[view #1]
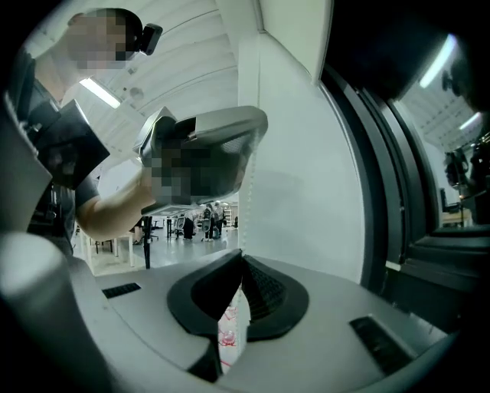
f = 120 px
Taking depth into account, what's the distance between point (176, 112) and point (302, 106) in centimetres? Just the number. 207.7
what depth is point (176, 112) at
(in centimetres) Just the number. 147.6
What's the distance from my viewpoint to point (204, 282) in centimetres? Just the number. 6.3
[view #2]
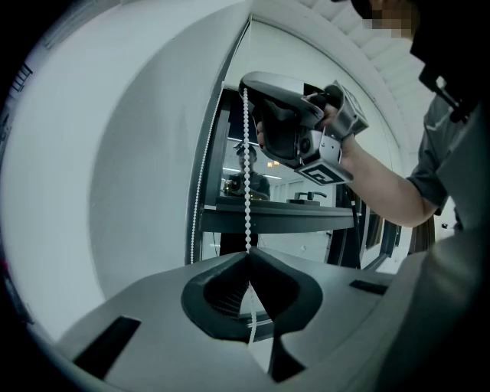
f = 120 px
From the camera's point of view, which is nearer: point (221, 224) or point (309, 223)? point (221, 224)
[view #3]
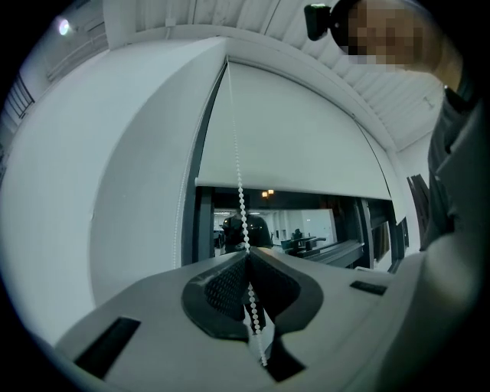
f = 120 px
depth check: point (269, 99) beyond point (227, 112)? yes
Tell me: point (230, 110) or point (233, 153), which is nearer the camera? point (233, 153)
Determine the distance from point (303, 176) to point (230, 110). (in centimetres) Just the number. 35.0
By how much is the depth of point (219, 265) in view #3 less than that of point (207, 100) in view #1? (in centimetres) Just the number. 127.5
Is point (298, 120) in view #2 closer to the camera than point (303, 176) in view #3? yes
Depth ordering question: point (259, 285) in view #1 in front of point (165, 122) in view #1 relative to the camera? yes
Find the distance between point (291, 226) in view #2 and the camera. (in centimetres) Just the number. 38.7
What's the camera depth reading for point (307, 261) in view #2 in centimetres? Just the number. 7.1
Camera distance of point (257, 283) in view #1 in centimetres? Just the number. 7.9
